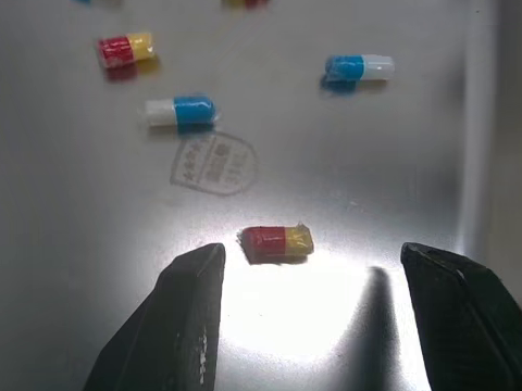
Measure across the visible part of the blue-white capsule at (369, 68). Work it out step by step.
Real size ~ 2.3 cm
Edges: (325, 68), (394, 68)
Size in the image = 394 - 325 = 69 px
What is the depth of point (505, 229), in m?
0.114
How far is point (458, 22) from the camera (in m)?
0.159
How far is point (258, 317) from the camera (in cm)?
10.3
